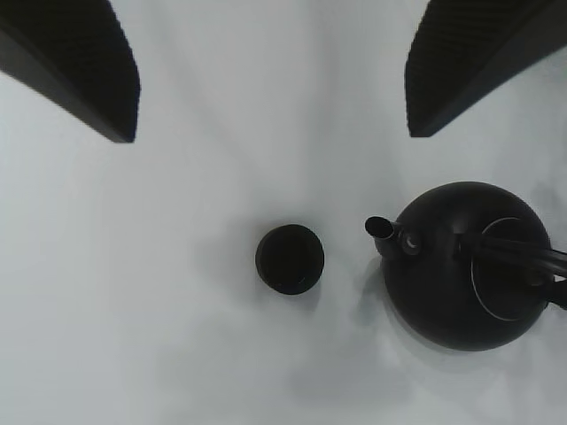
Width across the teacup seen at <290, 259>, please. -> ~4.4 centimetres
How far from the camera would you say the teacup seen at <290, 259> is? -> ~34.4 centimetres
